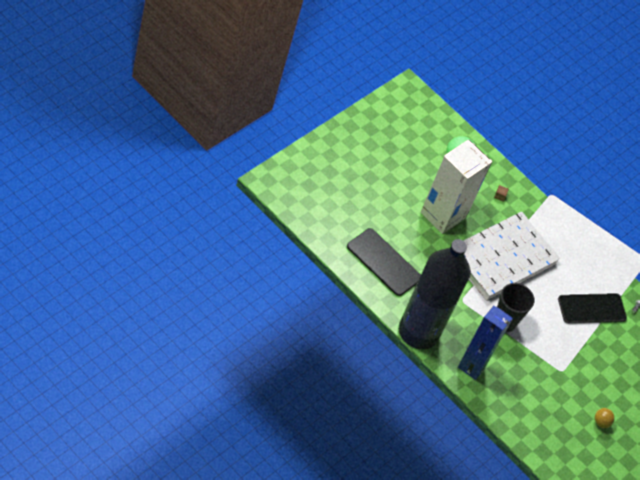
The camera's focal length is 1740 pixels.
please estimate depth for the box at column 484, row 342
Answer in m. Close to 3.39 m.
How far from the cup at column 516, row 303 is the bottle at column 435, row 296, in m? The distance is about 0.28 m.
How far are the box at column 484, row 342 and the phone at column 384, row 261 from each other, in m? 0.32 m
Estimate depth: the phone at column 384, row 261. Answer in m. 3.60 m or so.
